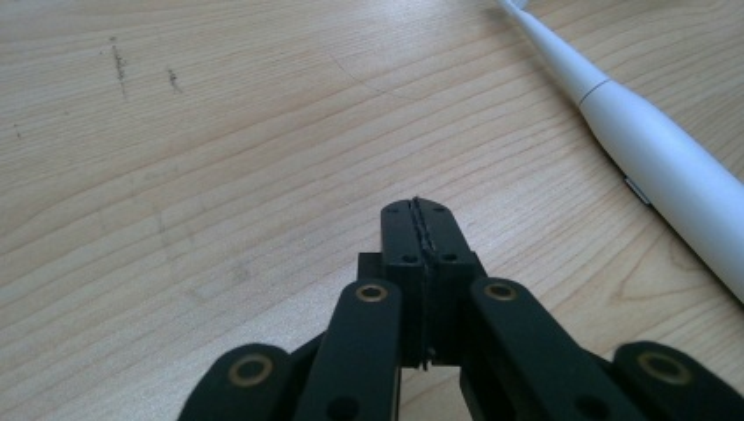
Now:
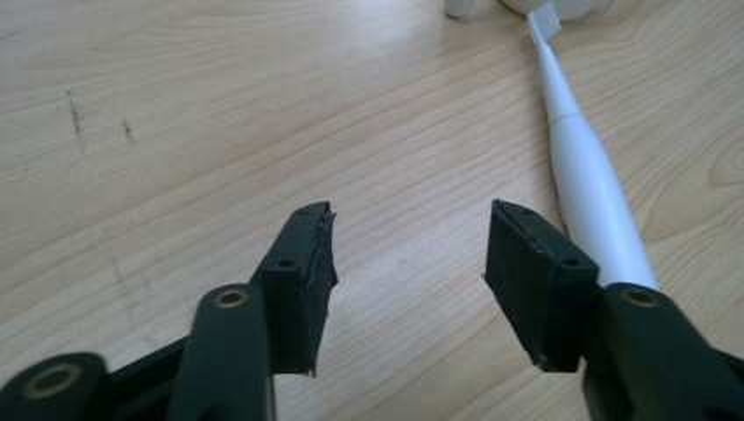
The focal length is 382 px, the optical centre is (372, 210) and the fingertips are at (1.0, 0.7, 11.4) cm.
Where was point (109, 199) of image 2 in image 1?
[152, 145]
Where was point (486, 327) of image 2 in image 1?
[569, 299]
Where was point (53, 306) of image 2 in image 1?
[91, 253]
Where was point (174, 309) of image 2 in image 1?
[221, 263]
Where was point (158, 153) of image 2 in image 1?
[205, 101]
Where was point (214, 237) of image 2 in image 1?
[265, 189]
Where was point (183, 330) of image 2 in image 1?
[230, 286]
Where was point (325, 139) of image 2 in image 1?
[383, 94]
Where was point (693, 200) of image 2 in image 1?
out of view
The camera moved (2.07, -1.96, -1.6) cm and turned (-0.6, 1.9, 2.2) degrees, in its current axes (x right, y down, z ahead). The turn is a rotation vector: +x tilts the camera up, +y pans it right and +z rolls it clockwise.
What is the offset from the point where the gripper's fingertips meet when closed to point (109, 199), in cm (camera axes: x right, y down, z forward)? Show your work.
In image 1: (152, 145)
Lens distortion: small
With the camera's turn undone = (152, 145) rotated by (0.6, -1.9, -2.2) degrees = (132, 148)
Disparity in y = 148 − 199 = -51 px
Pixels from centre = 148 − 210 = -62 px
Depth = (focal length × move down − pixels from centre × move ahead) / disparity = (382 × (-1.96) − (-62) × (-1.6)) / (-51) = (-748.72 − 99.2) / (-51) = -847.92 / (-51) = 16.6 cm
Right of the camera = (x − centre x) × depth / focal length = (109 − 372) × 16.6 / 382 = -11.4 cm
Down from the camera = (y − centre y) × depth / focal length = (199 − 210) × 16.6 / 382 = -0.5 cm
From the fingertips = (right, down, depth) − fingertips = (-11.4, -0.5, 16.6) − (1.0, 0.7, 11.4) = (-12.4, -1.2, 5.2) cm
Between the fingers? no
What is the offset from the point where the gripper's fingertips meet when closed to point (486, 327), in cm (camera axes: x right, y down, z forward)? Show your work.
In image 1: (569, 299)
Lens distortion: small
With the camera's turn undone = (569, 299) rotated by (0.6, -1.9, -2.2) degrees = (556, 286)
Disparity in x = 556 − 486 = 70 px
Pixels from centre = 556 − 372 = 184 px
Depth = (focal length × move right − pixels from centre × move ahead) / disparity = (382 × 2.07 − 184 × (-1.6)) / 70 = (790.74 − (-294.4)) / 70 = 1085.14 / 70 = 15.5 cm
Right of the camera = (x − centre x) × depth / focal length = (486 − 372) × 15.5 / 382 = 4.6 cm
Down from the camera = (y − centre y) × depth / focal length = (327 − 210) × 15.5 / 382 = 4.7 cm
From the fingertips = (right, down, depth) − fingertips = (4.6, 4.7, 15.5) − (1.0, 0.7, 11.4) = (3.6, 4.0, 4.1) cm
Between the fingers? no
